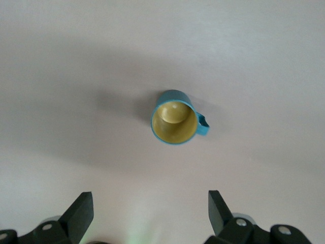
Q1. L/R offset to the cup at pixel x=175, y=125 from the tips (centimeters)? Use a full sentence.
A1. The lateral shift required before the jaws line up with the cup at pixel x=175, y=125 is 3.8 cm to the right.

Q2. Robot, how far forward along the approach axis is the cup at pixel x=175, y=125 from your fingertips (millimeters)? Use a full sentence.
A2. For the fingertips to be even with the cup at pixel x=175, y=125, the arm must advance 252 mm.

